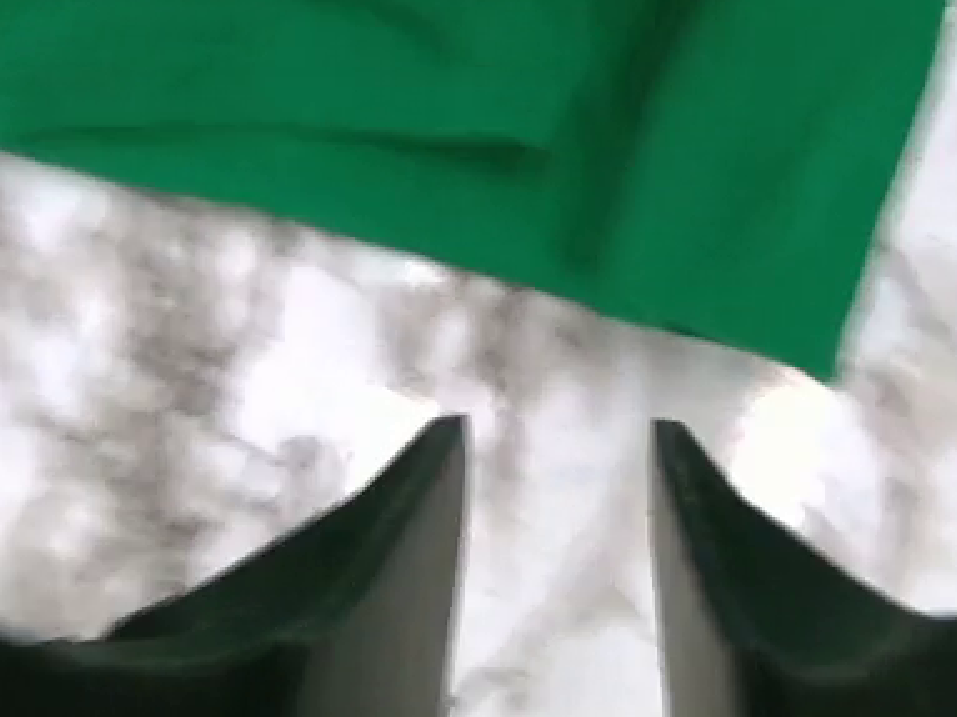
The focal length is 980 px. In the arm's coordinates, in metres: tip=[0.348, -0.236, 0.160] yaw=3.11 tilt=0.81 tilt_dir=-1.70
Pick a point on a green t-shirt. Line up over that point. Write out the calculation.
Green t-shirt: pixel (421, 31)
Spot straight below the gripper: (532, 350)
Offset right in the image ≈ -0.031 m
Offset up in the image ≈ 0.090 m
Image right, in the arm's axes = (cos(yaw), sin(yaw)) = (cos(3.11), sin(3.11)) = (-1.000, 0.032)
Image up, in the arm's axes = (-sin(yaw), cos(yaw)) = (-0.032, -1.000)
Move = offset right · image right + offset up · image up = -0.031 · (-1.000, 0.032) + 0.090 · (-0.032, -1.000) = (0.028, -0.091) m
Goal = tip + move = (0.348, -0.236) + (0.028, -0.091) = (0.376, -0.327) m
Length of the move = √(0.028² + (-0.091)²) = 0.095 m
Lined up before the move (within 0.02 m)? 0.095 ≥ 0.02, so no
